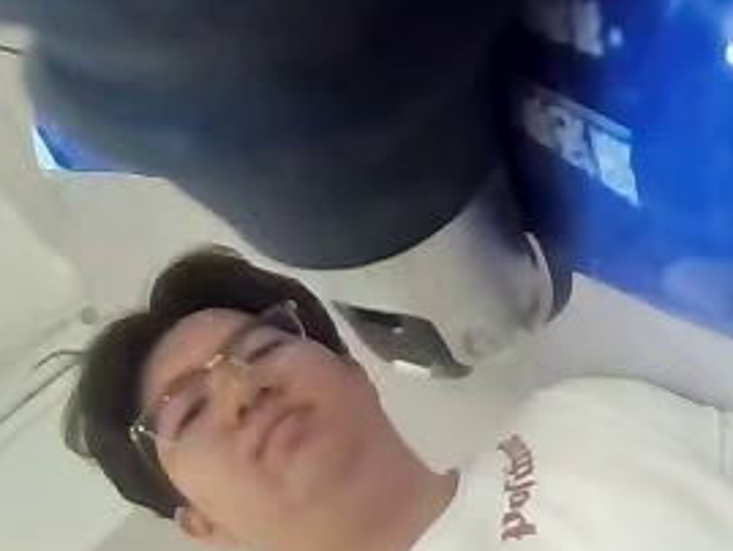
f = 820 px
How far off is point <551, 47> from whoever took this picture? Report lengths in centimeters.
Maybe 7.3 centimeters.
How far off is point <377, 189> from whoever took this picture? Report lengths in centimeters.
Maybe 7.9 centimeters.
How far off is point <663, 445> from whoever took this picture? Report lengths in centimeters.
Maybe 51.4 centimeters.
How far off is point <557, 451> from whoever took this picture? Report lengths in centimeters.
Maybe 54.7 centimeters.
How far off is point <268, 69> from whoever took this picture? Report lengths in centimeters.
Maybe 6.7 centimeters.
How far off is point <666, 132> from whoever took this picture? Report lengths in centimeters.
Maybe 6.8 centimeters.
